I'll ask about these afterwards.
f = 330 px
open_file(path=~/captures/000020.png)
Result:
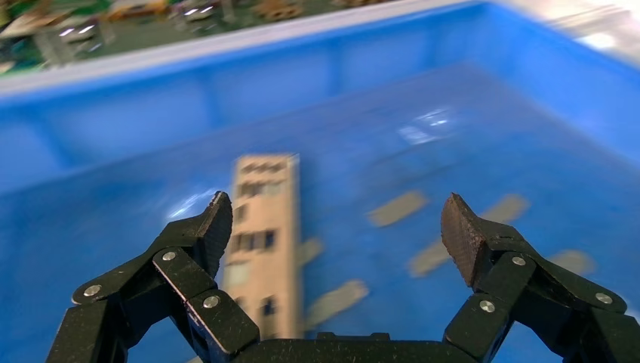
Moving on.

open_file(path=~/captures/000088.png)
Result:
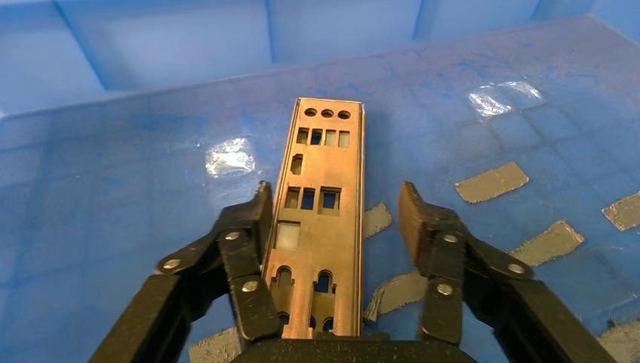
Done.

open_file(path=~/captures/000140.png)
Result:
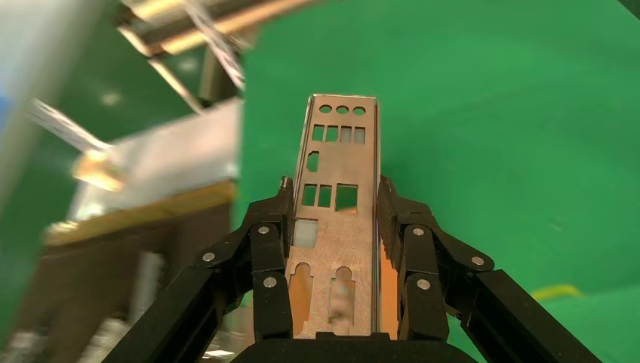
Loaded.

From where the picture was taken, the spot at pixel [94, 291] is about 56.1 cm away.
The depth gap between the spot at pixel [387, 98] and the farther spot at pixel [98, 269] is 8.7 cm.
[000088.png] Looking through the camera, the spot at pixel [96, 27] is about 24.0 cm away.
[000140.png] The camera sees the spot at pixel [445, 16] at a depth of 55.2 cm.
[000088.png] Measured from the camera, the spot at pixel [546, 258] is 20.1 cm away.
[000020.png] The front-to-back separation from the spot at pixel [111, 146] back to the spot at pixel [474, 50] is 11.0 cm.
